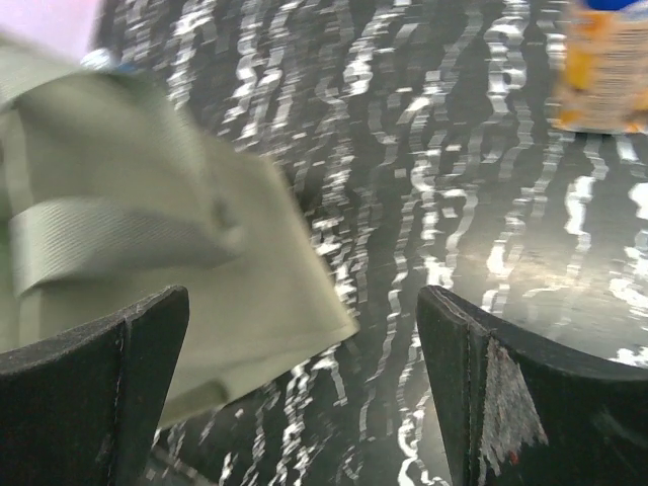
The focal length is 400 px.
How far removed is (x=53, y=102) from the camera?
230 millimetres

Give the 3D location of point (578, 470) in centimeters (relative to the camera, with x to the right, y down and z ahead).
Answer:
(4.2, 3.7, 6.5)

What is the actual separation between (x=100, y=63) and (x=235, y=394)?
51.8 cm

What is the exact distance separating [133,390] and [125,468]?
0.73 inches

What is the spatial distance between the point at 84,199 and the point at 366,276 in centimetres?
28.7

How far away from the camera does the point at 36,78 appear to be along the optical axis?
22.5cm

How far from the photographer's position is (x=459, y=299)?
0.408ft

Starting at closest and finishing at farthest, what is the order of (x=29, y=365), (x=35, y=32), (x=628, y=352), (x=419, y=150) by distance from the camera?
(x=29, y=365), (x=628, y=352), (x=419, y=150), (x=35, y=32)

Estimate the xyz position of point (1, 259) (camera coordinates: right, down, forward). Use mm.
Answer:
(-155, 6, 189)

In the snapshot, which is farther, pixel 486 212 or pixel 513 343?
pixel 486 212

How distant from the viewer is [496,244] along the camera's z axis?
37.6cm

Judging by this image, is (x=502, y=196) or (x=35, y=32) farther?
(x=35, y=32)

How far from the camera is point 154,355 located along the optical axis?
116mm

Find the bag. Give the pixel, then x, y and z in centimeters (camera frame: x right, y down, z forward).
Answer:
[133,263], at (-11.0, 1.0, 22.8)

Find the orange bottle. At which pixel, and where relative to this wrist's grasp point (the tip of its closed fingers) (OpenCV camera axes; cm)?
[608, 71], offset (18.8, -12.8, 10.1)

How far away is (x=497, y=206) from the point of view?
1.247 ft

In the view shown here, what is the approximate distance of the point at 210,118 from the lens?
1.862 feet

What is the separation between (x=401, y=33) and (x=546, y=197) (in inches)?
9.66

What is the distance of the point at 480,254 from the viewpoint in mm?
382
